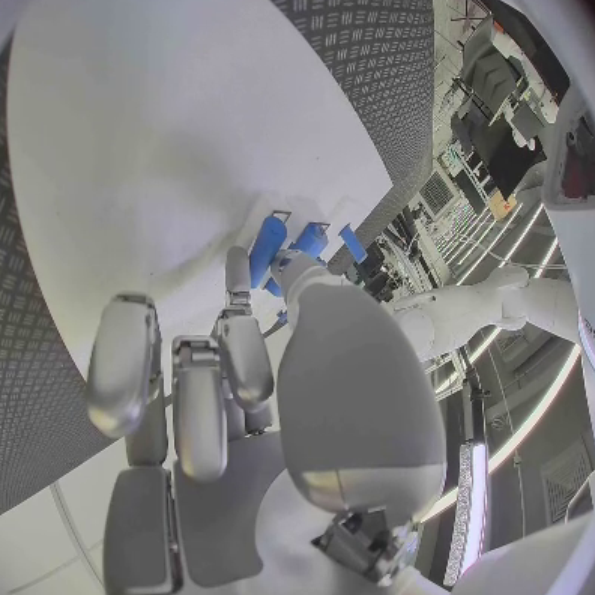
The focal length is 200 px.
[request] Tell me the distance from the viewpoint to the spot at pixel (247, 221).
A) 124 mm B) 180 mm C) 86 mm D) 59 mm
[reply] A
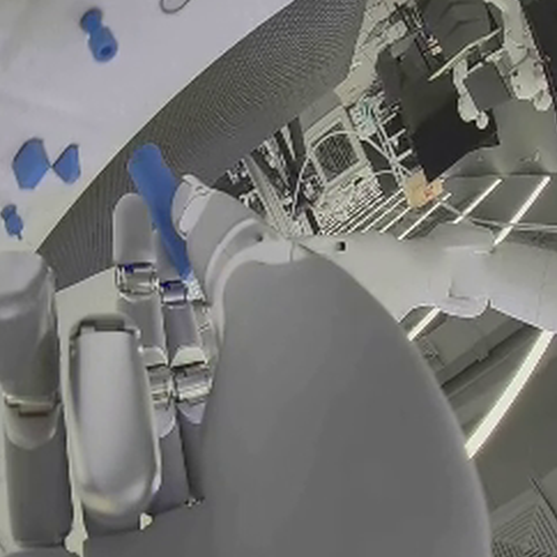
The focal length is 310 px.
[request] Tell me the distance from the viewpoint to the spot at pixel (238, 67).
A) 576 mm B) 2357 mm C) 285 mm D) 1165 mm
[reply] C
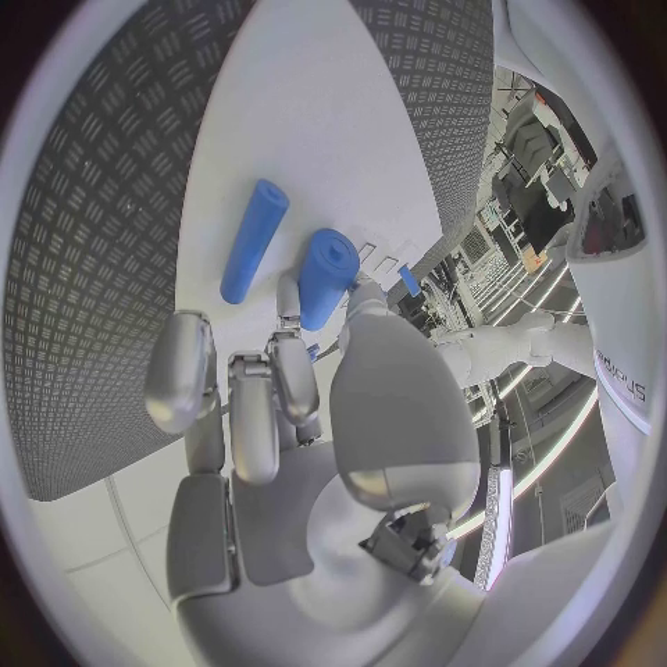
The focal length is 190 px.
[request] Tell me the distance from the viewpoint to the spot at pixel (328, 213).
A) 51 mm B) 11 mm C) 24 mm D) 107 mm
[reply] D
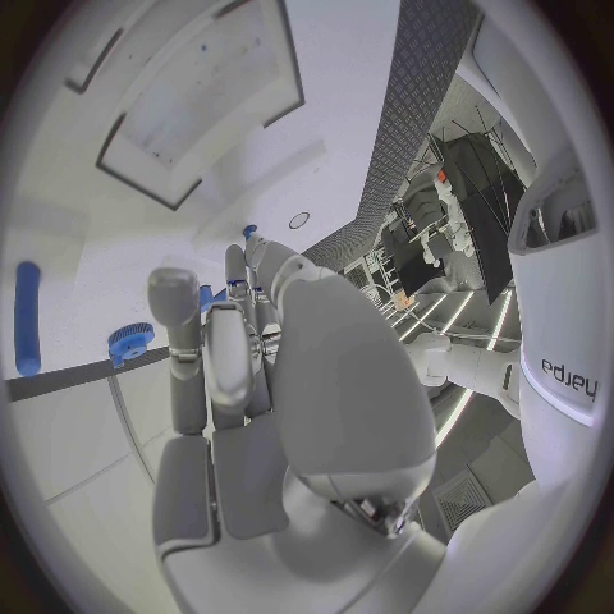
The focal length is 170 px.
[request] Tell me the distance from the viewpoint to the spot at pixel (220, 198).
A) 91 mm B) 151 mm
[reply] A
